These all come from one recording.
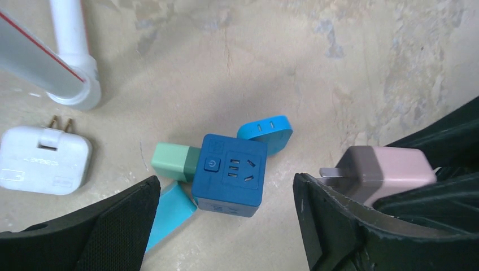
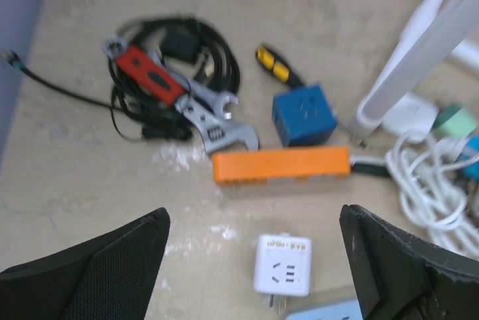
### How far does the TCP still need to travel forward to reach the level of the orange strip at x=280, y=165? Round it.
Estimated 0.13 m.

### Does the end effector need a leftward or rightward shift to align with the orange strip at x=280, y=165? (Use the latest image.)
Right, judging by the image.

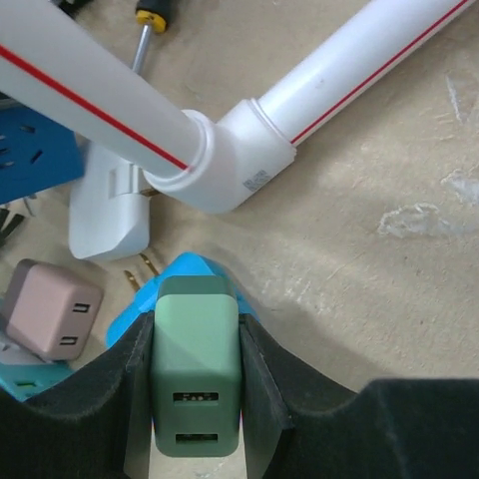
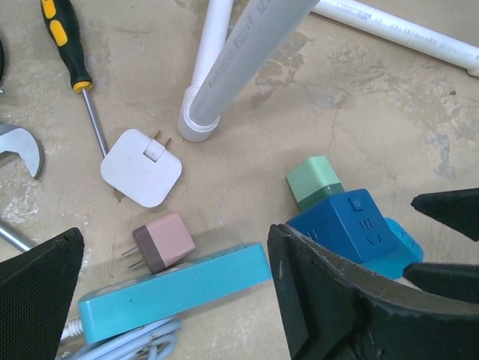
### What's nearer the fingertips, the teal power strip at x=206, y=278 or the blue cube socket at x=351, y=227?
The nearer one: the teal power strip.

